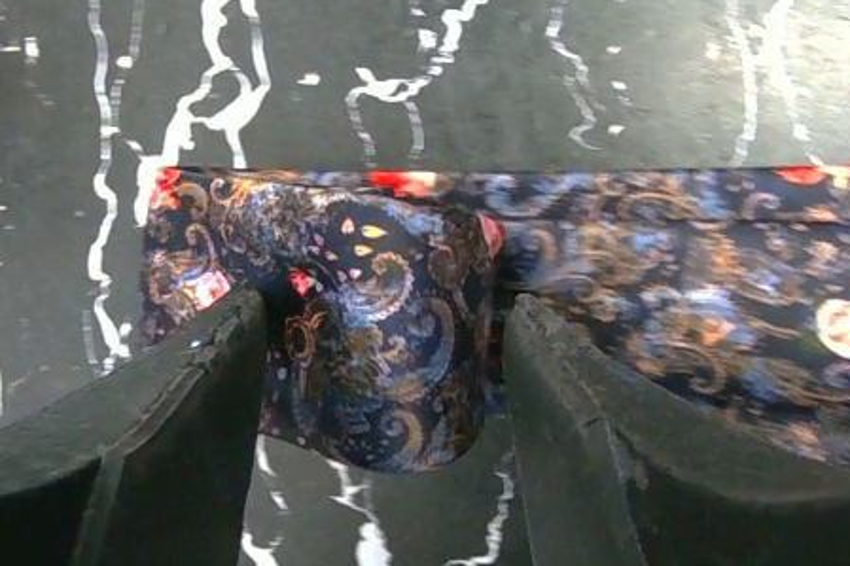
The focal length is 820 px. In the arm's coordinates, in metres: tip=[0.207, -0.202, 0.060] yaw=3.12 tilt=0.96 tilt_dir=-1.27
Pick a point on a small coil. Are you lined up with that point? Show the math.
Small coil: at (375, 339)
Spot straight below the gripper: (380, 311)
Gap right in the picture ≈ 0.008 m
Gap up in the picture ≈ -0.002 m
Picture right, in the arm's axes = (cos(yaw), sin(yaw)) = (cos(3.12), sin(3.12)) = (-1.000, 0.022)
Picture up, in the arm's axes = (-sin(yaw), cos(yaw)) = (-0.022, -1.000)
Move = gap right × picture right + gap up × picture up = 0.008 × (-1.000, 0.022) + (-0.002) × (-0.022, -1.000) = (-0.008, 0.002) m
New position = tip + move = (0.207, -0.202) + (-0.008, 0.002) = (0.199, -0.200) m
Length of the move = √((-0.008)² + 0.002²) = 0.008 m
Lined up (within 0.02 m)? 0.008 < 0.02, so yes
